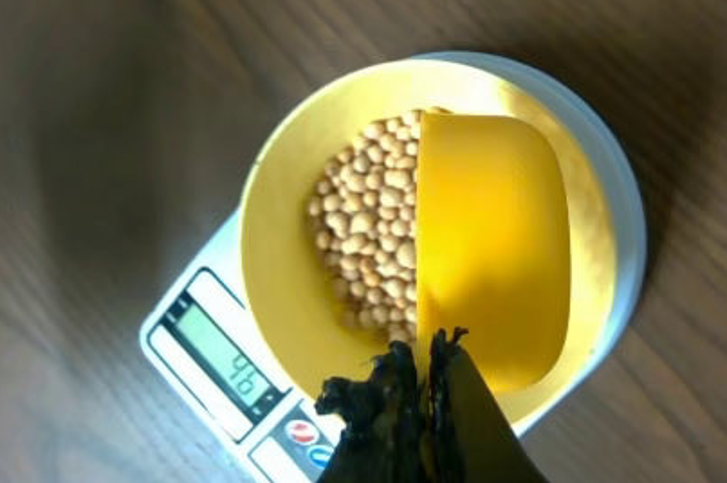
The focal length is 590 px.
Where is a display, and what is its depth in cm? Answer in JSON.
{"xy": [233, 366], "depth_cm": 26.6}
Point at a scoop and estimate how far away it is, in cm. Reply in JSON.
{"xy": [493, 255], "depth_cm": 11.4}
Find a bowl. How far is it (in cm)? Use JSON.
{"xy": [322, 352], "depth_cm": 20.4}
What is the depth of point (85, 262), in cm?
30.1
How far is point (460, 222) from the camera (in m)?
0.115
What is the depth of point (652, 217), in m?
0.242
